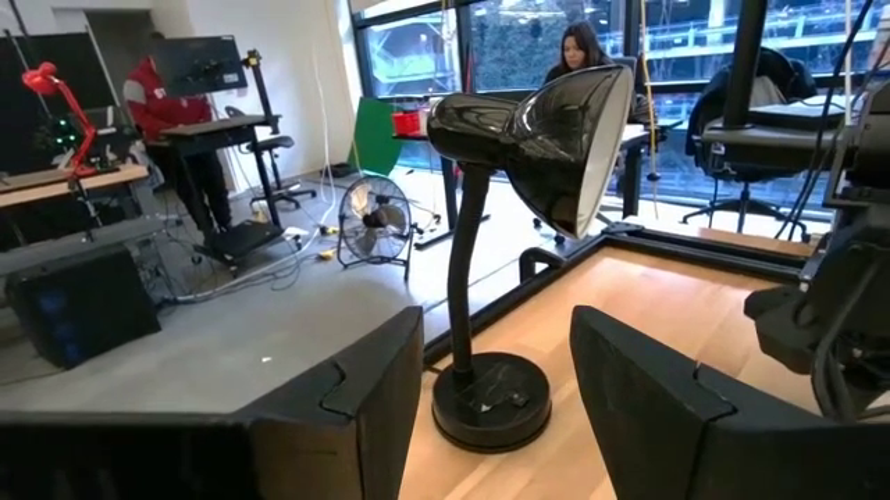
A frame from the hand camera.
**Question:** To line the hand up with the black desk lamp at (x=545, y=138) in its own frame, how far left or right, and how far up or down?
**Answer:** right by 2.3 in and up by 0.9 in

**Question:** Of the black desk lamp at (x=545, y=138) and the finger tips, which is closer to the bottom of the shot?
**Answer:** the finger tips

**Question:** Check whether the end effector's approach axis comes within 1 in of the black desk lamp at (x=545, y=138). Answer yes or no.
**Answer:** no

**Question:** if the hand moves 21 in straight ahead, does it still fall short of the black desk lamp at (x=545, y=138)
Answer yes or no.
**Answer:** no

